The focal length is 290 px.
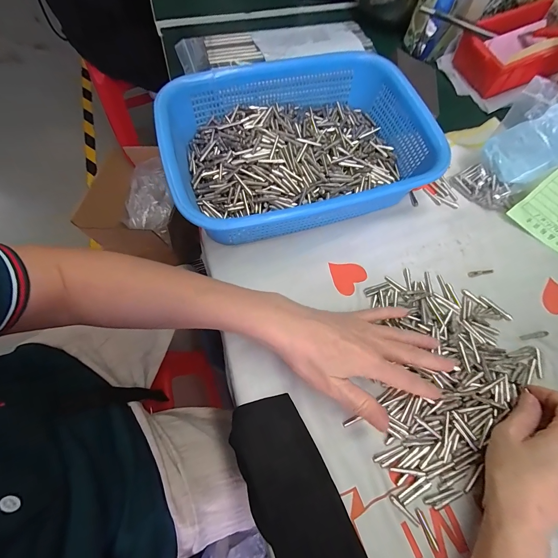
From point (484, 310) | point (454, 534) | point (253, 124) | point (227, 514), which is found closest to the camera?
point (454, 534)

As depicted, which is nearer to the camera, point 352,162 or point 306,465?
point 306,465

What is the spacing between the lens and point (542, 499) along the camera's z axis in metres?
0.205

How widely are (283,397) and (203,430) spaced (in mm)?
268

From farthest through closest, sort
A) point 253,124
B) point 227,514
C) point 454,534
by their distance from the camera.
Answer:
point 227,514 → point 253,124 → point 454,534

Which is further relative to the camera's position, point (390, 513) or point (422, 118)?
point (422, 118)

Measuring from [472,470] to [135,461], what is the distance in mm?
355

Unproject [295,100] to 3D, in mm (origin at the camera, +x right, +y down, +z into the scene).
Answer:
(22, -233, 383)

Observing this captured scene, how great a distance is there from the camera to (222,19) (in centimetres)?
49.4

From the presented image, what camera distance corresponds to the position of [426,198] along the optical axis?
369 mm

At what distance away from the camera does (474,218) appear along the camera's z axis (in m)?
0.358

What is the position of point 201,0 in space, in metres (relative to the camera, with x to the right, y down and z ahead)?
(-0.171, -0.614, 0.648)

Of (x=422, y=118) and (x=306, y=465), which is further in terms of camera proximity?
(x=422, y=118)

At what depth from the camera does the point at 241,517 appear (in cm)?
41.4

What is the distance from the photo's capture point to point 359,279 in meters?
0.322

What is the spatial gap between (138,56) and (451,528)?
1.269 metres

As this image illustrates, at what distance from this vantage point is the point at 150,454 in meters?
0.376

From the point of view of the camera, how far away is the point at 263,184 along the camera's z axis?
324 millimetres

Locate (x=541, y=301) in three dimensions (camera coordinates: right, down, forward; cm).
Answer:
(28.7, 2.5, 32.1)

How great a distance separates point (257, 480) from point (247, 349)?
111 mm

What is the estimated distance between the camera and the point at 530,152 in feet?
1.058

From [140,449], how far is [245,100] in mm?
453

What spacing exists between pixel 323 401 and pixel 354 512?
0.283 feet
